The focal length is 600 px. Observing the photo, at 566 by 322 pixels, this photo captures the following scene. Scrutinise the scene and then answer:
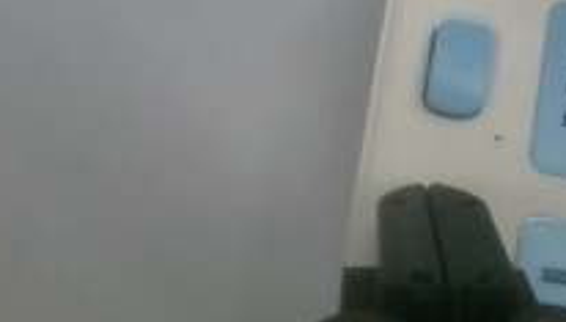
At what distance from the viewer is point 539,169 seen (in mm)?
107

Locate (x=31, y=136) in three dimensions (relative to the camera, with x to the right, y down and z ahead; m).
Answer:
(-0.060, -0.006, 0.155)

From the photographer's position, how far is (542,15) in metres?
0.112

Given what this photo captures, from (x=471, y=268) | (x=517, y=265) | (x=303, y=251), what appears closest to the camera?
(x=471, y=268)

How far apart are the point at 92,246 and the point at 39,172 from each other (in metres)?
0.022

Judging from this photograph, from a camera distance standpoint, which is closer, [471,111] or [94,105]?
[471,111]

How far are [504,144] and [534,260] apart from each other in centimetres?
2.3

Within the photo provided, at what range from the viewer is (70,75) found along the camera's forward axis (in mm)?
156

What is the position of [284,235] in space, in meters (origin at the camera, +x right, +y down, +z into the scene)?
(0.001, 0.018, 0.143)

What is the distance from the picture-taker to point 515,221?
4.21 inches

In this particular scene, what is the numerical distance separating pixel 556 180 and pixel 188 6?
0.319 feet

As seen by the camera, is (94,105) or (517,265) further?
(94,105)

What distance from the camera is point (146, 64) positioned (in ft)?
0.504

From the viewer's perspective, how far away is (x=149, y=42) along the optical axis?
0.507ft

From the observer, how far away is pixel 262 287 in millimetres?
142

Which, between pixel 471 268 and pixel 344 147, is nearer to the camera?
pixel 471 268

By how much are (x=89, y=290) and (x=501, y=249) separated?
0.341ft

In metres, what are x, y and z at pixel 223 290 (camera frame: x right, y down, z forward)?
(-0.013, 0.031, 0.143)

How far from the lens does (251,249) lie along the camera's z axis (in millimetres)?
143

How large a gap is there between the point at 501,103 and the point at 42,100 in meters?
0.109

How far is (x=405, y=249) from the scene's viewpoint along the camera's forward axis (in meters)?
0.080

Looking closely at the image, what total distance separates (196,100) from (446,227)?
0.277 feet

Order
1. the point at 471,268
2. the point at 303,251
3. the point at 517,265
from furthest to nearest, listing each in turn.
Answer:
the point at 303,251
the point at 517,265
the point at 471,268
